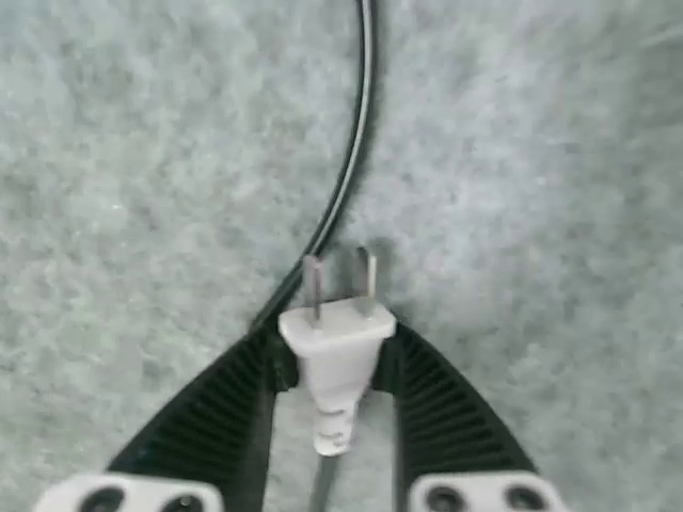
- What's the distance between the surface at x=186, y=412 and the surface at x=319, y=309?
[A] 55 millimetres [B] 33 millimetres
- B
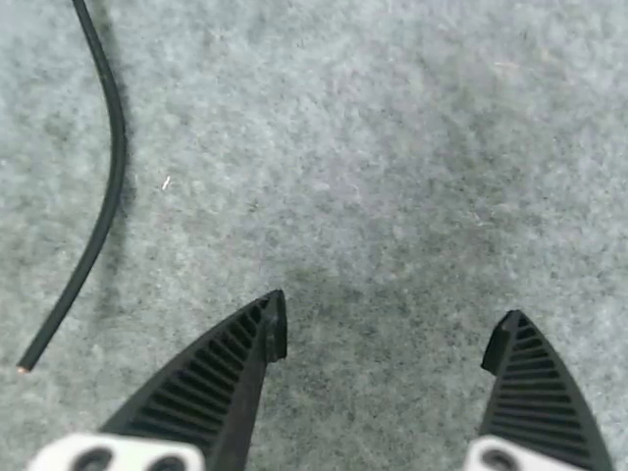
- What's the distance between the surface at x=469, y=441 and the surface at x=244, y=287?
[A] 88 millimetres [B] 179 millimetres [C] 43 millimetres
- A
